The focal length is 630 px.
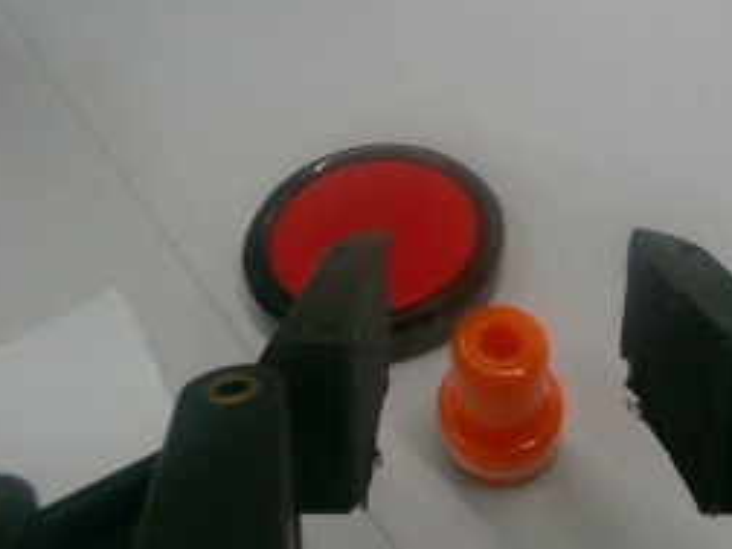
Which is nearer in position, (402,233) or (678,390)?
(678,390)

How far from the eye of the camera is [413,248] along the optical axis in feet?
0.53

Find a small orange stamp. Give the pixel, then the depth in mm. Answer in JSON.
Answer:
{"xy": [501, 396], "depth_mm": 117}

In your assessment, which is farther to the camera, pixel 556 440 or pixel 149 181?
pixel 149 181

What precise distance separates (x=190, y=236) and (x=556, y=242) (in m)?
0.11

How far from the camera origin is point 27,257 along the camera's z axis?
0.663ft

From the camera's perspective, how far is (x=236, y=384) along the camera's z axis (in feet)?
0.24

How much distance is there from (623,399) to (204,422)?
4.12 inches

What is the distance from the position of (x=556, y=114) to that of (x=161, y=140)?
0.14 metres

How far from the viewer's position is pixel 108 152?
23.0cm

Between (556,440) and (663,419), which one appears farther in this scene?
(556,440)

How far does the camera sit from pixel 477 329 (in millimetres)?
120

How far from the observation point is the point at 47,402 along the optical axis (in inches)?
6.56

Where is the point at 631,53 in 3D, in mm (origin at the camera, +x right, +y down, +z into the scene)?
(99, -83, 221)

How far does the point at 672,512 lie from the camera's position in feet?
0.40

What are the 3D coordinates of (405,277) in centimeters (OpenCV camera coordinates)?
(1.0, 0.1, 15.6)

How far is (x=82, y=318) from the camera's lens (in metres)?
0.18

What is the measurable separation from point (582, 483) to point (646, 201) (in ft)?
0.28
